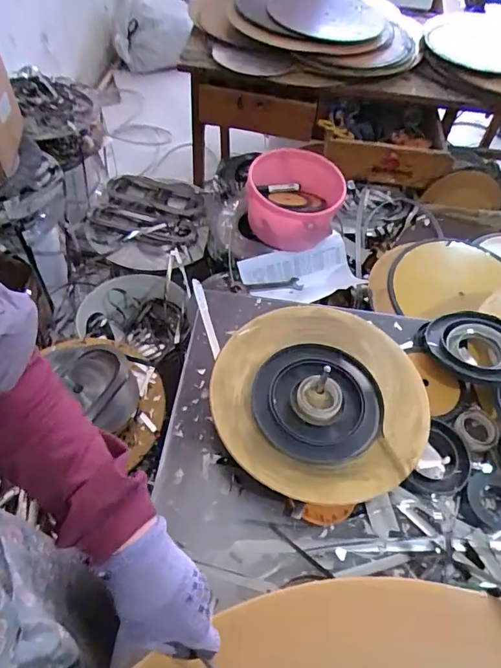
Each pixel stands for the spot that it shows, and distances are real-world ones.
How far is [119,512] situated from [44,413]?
0.099m

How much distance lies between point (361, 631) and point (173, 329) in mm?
878

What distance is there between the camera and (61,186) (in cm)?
134.5

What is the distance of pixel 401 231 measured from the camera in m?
1.201

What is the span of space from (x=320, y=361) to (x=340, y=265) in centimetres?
55.2

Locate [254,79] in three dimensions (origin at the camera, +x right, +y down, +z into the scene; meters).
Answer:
(0.011, -0.639, 1.155)

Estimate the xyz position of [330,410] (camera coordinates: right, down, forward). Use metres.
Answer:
(0.102, 0.098, 0.586)

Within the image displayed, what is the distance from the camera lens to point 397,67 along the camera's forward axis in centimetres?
117.1

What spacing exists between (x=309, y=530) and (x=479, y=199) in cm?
103.8

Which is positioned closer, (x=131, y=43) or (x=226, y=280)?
(x=226, y=280)

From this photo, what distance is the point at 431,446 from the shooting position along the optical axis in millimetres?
654

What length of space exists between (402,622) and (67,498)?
346 mm

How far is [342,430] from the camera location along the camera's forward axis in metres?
0.577

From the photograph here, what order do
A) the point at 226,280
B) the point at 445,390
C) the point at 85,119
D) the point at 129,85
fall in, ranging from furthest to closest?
the point at 129,85 → the point at 85,119 → the point at 226,280 → the point at 445,390

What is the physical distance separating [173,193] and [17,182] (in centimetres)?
44.1

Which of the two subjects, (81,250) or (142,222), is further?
(81,250)

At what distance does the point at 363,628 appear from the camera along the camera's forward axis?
0.450 metres

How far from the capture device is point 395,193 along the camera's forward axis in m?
1.212

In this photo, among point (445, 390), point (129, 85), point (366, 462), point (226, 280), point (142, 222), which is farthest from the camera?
point (129, 85)

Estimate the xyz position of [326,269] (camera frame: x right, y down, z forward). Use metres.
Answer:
(0.179, -0.152, 1.086)

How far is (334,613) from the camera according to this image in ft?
1.497

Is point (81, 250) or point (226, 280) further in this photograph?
point (81, 250)

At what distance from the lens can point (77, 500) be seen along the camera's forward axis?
35.2 cm
